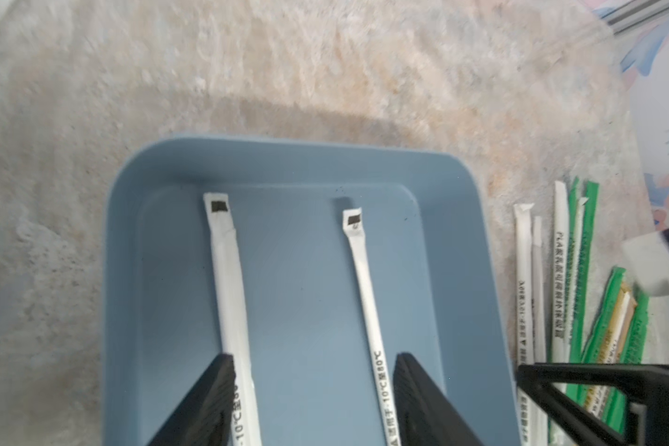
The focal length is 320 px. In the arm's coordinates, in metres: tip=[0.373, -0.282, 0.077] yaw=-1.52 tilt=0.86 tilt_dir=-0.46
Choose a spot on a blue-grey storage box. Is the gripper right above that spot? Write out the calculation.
Blue-grey storage box: at (297, 280)
Spot straight below the gripper: (260, 336)
Gap right in the image ~ 0.017 m
Gap up in the image ~ 0.022 m
Image right, in the arm's axes = (cos(yaw), sin(yaw)) = (cos(-1.52), sin(-1.52)) = (0.051, -0.999)
Image up, in the arm's axes = (-sin(yaw), cos(yaw)) = (0.999, 0.051)
Move = gap right * image right + gap up * image up = 0.017 * (0.051, -0.999) + 0.022 * (0.999, 0.051) = (0.023, -0.016) m
Goal = tip + move = (0.373, -0.282) + (0.023, -0.016) = (0.396, -0.298) m
Distance to move = sqrt(0.023**2 + (-0.016)**2) = 0.028 m
Lined up (within 0.02 m)? 0.028 >= 0.02, so no
